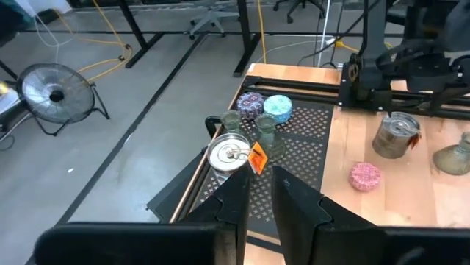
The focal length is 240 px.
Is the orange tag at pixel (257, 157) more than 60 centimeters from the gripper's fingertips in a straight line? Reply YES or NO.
NO.

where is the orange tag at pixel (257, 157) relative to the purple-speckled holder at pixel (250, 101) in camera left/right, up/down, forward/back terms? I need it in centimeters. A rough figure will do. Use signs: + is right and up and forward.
[0, -11, -14]

